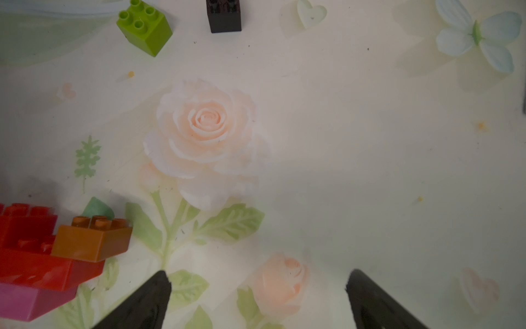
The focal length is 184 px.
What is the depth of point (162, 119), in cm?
17.4
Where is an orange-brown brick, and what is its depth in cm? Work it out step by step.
Position in the image: (90, 242)
Endpoints: (88, 261), (95, 215)
Span in the image = sqrt((95 - 88)^2 + (261 - 215)^2) = 47 px
Actual span ≈ 3.6 cm
Depth = focal length * actual span / span in the image = 184 * 3.6 / 47 = 14.1 cm
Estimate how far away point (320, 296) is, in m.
0.16
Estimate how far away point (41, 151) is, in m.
0.17
